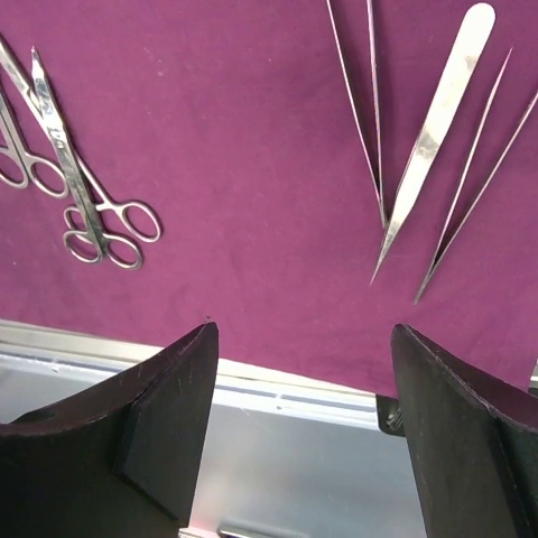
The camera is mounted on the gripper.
### Which direction, left or right, aligns the end effector with the scissors at column 14, row 150? Tell me briefly.
Left, judging by the image.

### My fingers vs the thin silver instrument at column 476, row 25: how far apart, left to right? Tell me briefly.
6.0 cm right or so.

### Where along the depth axis is the thin silver instrument at column 476, row 25, counting from the camera? Tell me briefly.
Roughly 15.3 cm from the viewpoint.

